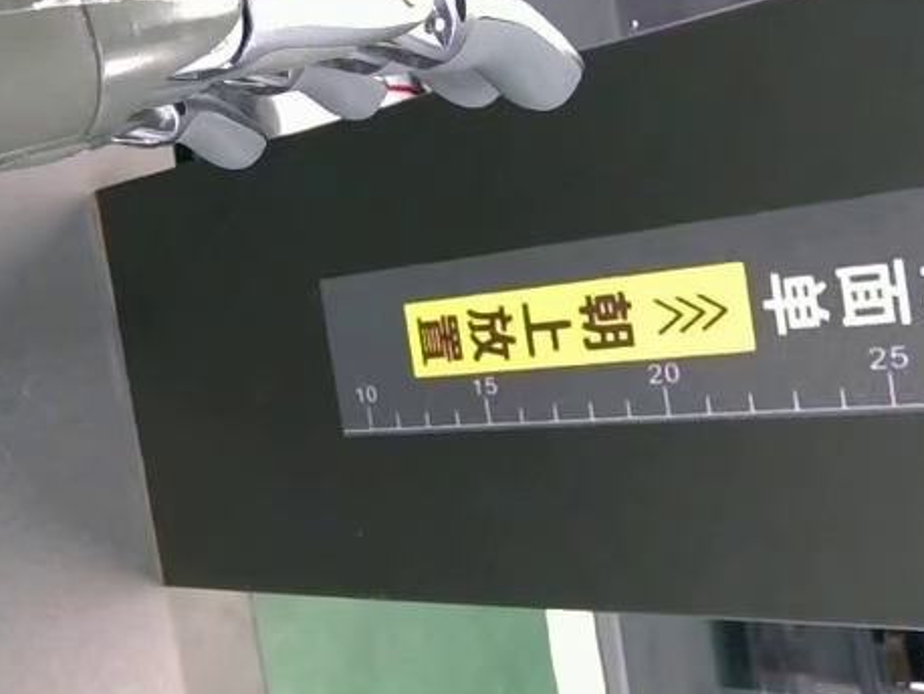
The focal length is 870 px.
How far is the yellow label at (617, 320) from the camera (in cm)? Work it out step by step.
Real span: about 9.1 cm
Edge pixels: (410, 344), (749, 306)
Apparent span = sqrt((749 - 410)^2 + (344 - 306)^2) = 341 px
Depth = focal length * real span / apparent span = 870 * 9.1 / 341 = 23.2 cm
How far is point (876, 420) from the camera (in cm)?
19.4
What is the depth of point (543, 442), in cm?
23.6
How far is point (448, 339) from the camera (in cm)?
24.8
